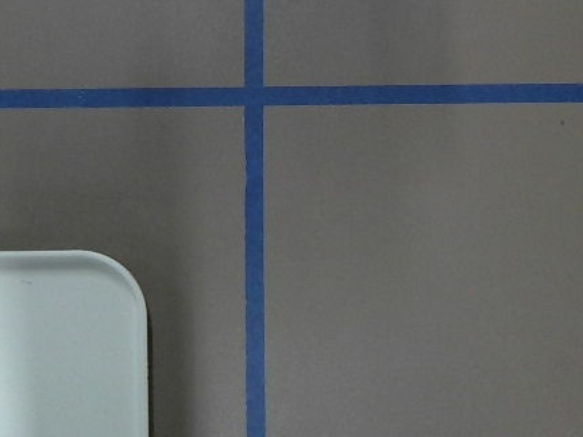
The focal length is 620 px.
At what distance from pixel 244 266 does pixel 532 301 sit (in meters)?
0.158

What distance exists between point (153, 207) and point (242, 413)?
12.4 cm

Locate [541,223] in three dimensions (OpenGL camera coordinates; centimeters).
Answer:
(13.6, -0.2, -34.7)

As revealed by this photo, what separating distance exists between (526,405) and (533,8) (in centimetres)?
21.7

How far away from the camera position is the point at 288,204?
1.131 ft

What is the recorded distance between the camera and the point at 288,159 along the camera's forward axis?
34.3 cm

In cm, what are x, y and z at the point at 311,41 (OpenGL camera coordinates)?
(1.1, 9.8, -34.0)

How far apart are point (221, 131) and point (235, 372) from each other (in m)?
0.134

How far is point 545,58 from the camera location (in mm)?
342

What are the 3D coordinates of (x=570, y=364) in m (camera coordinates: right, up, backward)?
(0.151, -0.079, -0.352)

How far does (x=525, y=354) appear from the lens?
13.82 inches

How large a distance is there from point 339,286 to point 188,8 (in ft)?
0.577

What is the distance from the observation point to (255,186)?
0.344 metres

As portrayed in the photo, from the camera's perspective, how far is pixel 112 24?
1.109 ft

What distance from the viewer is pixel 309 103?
1.122 feet

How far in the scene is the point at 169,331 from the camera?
13.68 inches

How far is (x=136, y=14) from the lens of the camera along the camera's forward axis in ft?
1.109

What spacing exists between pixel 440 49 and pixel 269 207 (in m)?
0.128
